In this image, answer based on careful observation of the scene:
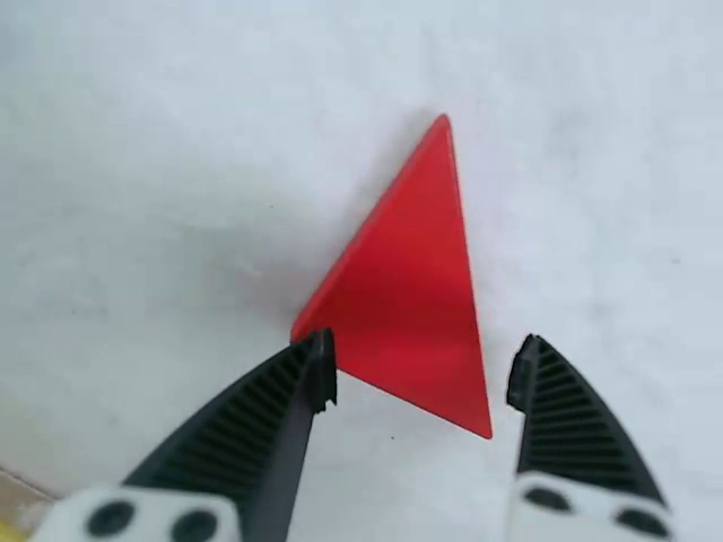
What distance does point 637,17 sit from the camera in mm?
102

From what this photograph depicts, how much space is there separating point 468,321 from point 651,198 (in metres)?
0.052

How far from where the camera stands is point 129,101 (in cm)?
11.1

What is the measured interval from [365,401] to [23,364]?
0.335 feet

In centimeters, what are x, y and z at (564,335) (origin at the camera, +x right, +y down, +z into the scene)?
(5.3, 1.8, 14.3)

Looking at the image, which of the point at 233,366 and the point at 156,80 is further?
the point at 233,366

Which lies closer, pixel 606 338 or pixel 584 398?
pixel 584 398

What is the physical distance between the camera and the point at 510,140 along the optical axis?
0.114 meters

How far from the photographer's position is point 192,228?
0.126 m

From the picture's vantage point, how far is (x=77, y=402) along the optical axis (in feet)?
0.522

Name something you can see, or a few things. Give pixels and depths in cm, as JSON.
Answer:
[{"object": "red triangle", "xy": [412, 291], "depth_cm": 12.1}]

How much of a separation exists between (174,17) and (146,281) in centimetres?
6.5

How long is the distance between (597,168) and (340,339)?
73mm

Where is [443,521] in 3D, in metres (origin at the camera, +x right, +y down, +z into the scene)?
(0.026, 0.094, 0.192)

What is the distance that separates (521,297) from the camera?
0.447ft

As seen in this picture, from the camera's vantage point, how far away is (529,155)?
11.5cm

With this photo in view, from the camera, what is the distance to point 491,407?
15.8cm
